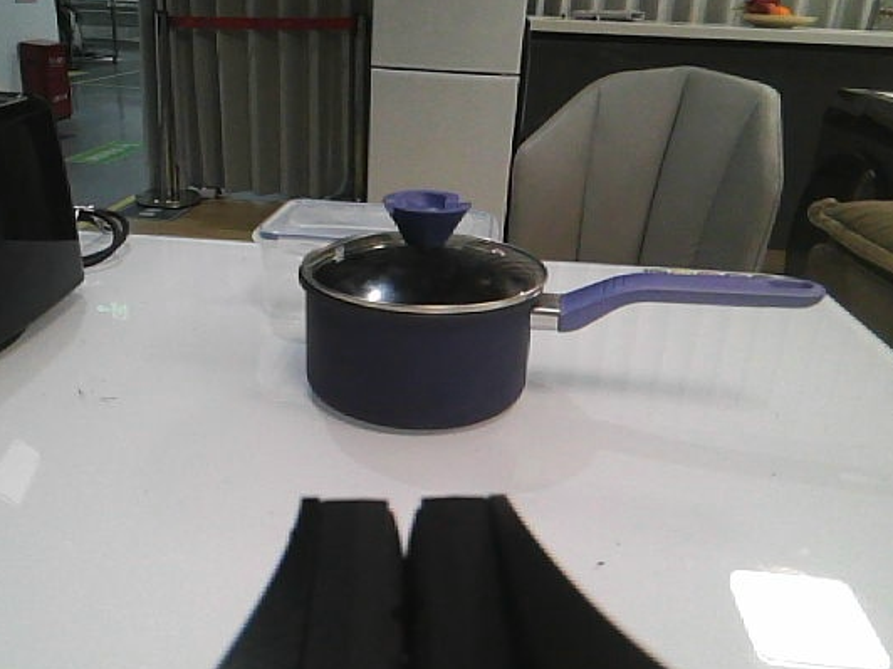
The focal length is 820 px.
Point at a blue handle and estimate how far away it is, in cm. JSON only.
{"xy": [680, 289], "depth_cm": 54.5}
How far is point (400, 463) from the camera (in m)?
0.511
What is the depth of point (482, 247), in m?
0.602
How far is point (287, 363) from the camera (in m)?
0.644
